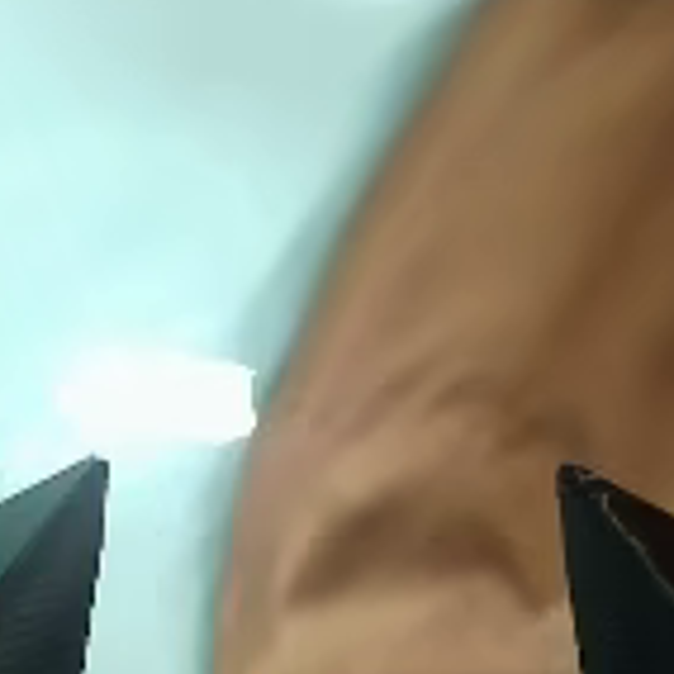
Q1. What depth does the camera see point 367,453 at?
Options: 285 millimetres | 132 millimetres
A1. 285 millimetres

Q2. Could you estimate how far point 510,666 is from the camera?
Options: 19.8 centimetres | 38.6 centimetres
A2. 38.6 centimetres

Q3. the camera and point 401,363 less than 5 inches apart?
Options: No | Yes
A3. No

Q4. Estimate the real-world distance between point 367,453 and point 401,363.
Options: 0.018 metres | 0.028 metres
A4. 0.028 metres

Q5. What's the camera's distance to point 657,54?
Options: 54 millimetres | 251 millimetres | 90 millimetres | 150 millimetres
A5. 251 millimetres

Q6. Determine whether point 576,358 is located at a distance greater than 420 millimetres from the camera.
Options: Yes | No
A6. No

